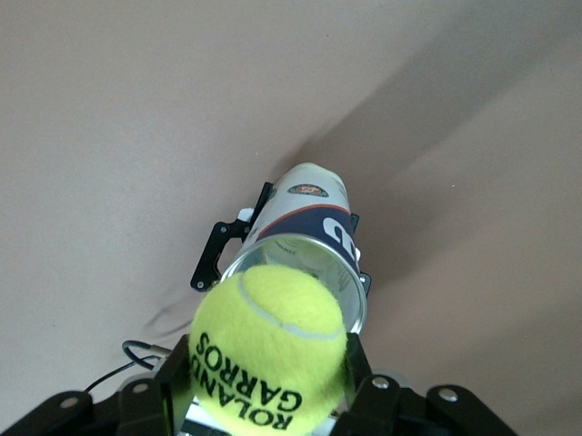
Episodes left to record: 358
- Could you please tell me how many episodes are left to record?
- 358 episodes
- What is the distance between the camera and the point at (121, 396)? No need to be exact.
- 11 cm
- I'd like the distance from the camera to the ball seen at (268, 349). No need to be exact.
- 12 cm
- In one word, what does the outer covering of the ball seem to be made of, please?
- Felt
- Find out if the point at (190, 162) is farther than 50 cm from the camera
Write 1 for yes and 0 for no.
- 0
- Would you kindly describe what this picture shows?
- A camera view shows a yellow-green ball at a black gripper, in front of an open-ended can on a plain pale surface.
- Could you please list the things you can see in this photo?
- I can see a tennis ball, a can, black gripper parts and a dark cable against a plain pale surface.
